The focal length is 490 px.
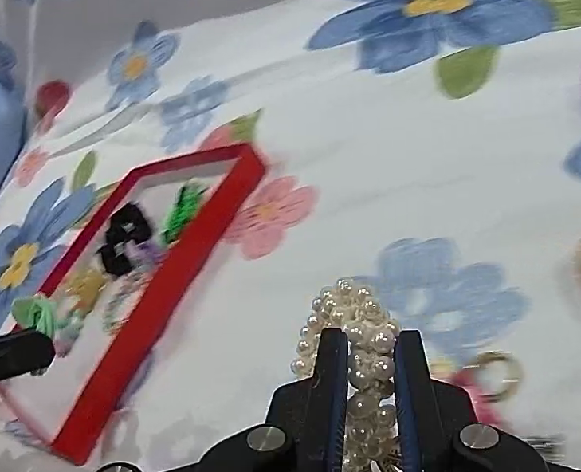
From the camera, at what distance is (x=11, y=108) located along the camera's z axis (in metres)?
0.80

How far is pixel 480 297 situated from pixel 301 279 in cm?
11.5

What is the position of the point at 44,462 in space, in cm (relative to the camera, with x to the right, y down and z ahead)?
(-16.5, 14.6, 26.7)

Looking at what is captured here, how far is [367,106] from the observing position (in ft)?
1.28

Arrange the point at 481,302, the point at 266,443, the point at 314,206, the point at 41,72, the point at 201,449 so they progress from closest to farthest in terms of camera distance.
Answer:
the point at 266,443 → the point at 481,302 → the point at 201,449 → the point at 314,206 → the point at 41,72

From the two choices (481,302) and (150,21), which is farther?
(150,21)

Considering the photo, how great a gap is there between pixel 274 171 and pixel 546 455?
304 millimetres

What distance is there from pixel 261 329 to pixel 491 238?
0.471 ft

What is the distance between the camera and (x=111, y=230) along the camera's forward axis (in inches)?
18.50

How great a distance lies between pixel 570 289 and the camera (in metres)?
0.20

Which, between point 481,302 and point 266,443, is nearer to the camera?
point 266,443

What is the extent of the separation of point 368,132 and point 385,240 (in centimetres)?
11.3

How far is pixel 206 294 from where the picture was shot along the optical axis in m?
0.34

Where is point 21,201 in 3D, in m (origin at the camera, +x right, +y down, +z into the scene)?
(-0.435, -0.050, 0.702)

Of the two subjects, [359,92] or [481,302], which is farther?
[359,92]

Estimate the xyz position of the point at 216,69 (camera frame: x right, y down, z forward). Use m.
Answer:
(-0.095, -0.202, 0.577)

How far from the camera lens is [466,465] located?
0.07 metres

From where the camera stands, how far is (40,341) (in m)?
0.22

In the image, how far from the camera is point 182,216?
0.42m

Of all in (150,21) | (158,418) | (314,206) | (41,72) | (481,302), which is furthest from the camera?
(41,72)

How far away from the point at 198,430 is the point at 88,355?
16.6cm

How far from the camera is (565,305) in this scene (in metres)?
0.20

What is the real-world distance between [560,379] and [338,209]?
188 mm
